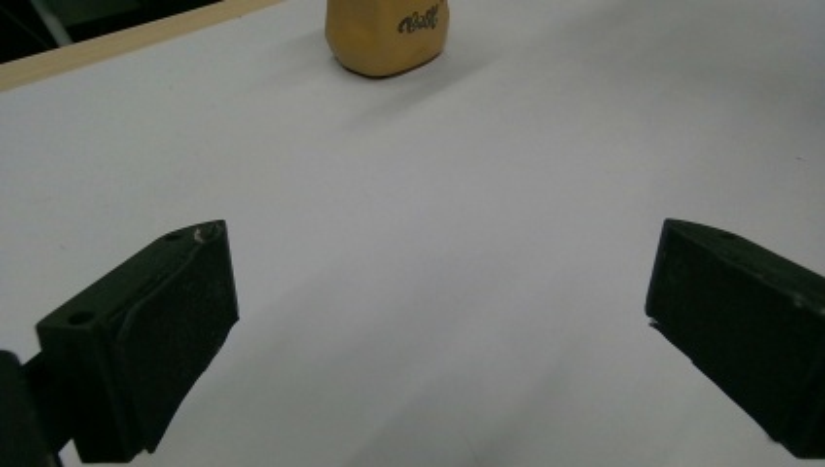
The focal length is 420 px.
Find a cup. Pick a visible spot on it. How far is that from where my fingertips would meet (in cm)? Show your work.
Where the fingertips would meet: at (450, 241), depth ≈ 11.2 cm
Cup: at (388, 35), depth ≈ 25.7 cm
Forward = object depth − fingertip depth = 25.7 − 11.2 = 14.5 cm
Right of the fingertips ≈ -2.5 cm
Down from the fingertips ≈ -12.3 cm
Straight-line distance = √(forward² + right² + down²) = √(14.5² + (-2.5)² + (-12.3)²) = 19.2 cm
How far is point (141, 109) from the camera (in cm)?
25.7
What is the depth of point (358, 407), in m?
0.139
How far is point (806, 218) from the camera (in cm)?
19.7
